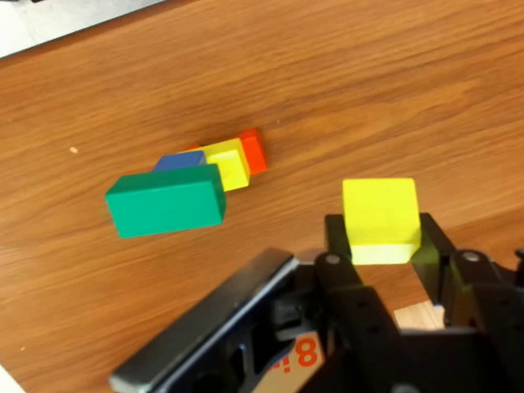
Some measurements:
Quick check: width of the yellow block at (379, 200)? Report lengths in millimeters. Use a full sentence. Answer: To fit around the yellow block at (379, 200), the fingers should spread 29 mm.
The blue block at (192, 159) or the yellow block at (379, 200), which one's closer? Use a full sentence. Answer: Depth-wise, of the yellow block at (379, 200) and the blue block at (192, 159), the nearer is the yellow block.
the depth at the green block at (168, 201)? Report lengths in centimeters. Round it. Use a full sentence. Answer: In camera coordinates, the green block at (168, 201) has a depth of 22 cm.
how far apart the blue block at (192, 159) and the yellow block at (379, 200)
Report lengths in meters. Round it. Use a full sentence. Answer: Taking depth into account, the blue block at (192, 159) and the yellow block at (379, 200) are 0.15 m apart.
